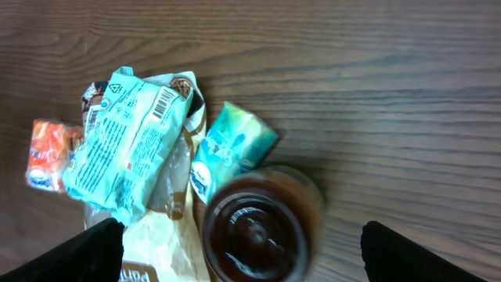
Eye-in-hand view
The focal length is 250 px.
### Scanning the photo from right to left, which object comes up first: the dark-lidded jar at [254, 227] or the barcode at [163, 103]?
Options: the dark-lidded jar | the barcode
the dark-lidded jar

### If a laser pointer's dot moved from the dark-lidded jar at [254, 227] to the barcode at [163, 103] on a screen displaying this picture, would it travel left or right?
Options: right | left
left

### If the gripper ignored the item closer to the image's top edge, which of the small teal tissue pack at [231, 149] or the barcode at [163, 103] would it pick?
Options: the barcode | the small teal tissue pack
the small teal tissue pack

